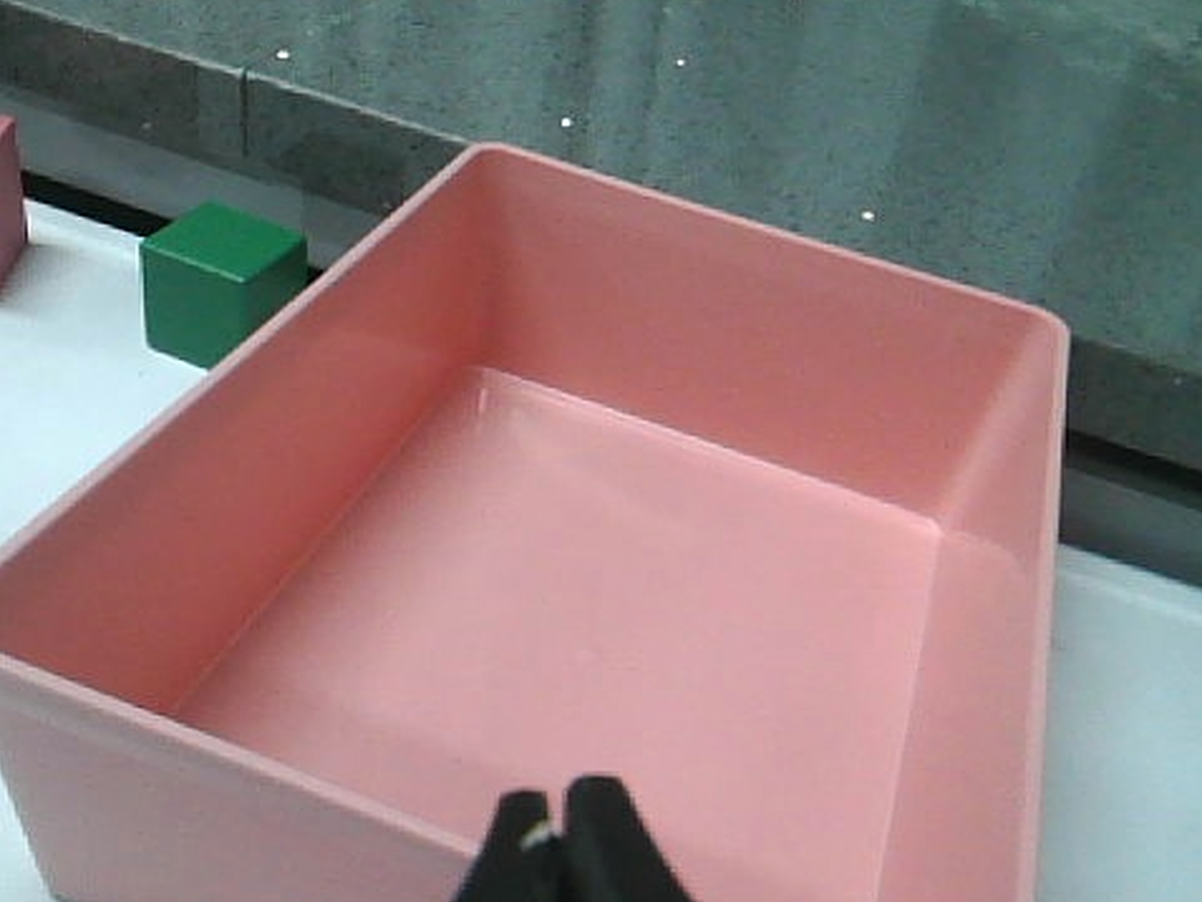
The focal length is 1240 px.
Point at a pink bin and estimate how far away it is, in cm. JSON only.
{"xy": [616, 479], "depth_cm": 50.3}
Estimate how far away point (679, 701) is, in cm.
41.5
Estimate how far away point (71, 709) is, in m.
0.259
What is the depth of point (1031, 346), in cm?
46.2
